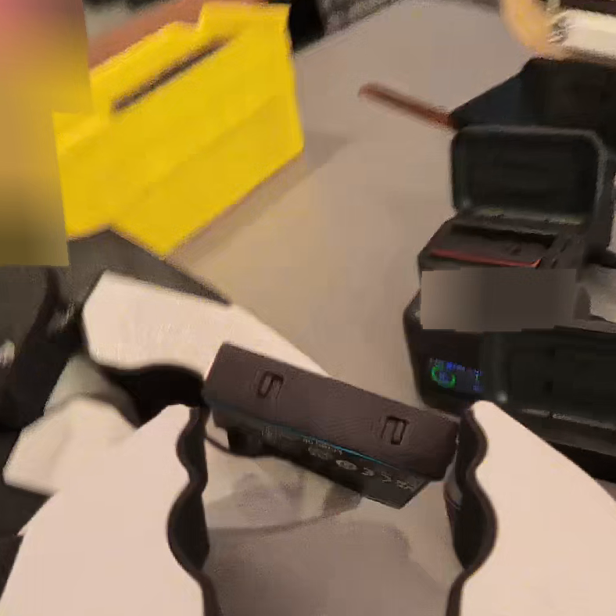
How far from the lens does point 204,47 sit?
0.589m

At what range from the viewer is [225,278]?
467mm

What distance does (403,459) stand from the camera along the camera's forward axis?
0.132 meters

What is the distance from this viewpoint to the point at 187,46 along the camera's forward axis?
0.587 m

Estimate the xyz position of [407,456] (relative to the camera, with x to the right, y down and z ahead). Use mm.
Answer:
(22, 34, 132)

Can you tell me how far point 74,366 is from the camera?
197 millimetres

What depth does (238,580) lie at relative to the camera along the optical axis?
10.55 inches

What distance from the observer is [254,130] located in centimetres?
53.8

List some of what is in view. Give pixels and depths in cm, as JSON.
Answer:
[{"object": "battery", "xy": [337, 416], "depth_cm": 13.5}, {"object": "yellow bin", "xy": [183, 116], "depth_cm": 48.7}, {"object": "open charger", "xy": [605, 400], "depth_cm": 22.7}]

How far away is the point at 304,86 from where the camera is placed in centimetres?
70.2
